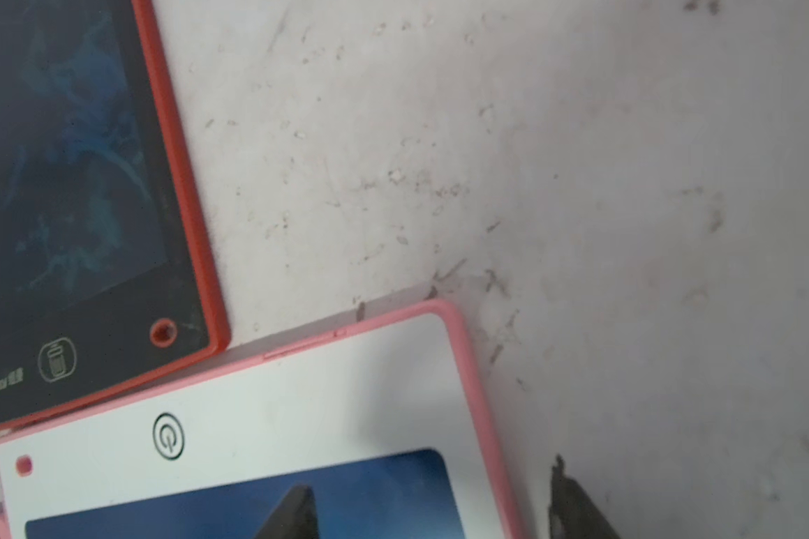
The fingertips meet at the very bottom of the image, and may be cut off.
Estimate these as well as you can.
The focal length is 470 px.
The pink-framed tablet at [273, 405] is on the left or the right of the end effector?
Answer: left
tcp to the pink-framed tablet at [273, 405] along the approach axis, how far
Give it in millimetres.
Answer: around 33 mm
